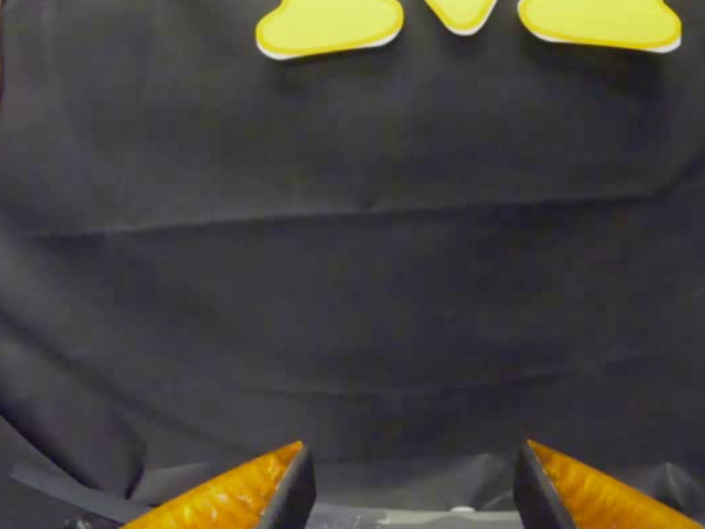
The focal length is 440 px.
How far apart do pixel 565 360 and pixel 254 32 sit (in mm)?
513

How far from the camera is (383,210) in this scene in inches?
15.12

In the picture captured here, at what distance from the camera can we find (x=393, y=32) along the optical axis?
0.28 meters

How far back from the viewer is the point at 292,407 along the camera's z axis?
0.54 m

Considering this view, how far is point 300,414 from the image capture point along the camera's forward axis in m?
0.55

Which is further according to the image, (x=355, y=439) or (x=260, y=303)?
(x=355, y=439)

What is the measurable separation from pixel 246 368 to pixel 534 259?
1.188ft

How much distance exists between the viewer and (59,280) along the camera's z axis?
459mm

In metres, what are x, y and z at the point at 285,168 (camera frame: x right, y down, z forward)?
(-0.059, -0.094, 0.365)

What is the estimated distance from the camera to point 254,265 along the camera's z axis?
0.43 metres

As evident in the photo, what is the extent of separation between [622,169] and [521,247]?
0.13 metres

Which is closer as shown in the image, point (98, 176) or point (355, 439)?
point (98, 176)

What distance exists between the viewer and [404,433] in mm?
551

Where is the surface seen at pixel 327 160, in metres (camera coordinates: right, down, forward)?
(-0.023, -0.100, 0.359)

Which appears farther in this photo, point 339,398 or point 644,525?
point 339,398

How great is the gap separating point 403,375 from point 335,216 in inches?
9.45

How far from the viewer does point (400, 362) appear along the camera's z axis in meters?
0.49

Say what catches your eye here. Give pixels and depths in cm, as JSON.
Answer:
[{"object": "black cloth wall", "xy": [414, 268], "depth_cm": 42.0}]
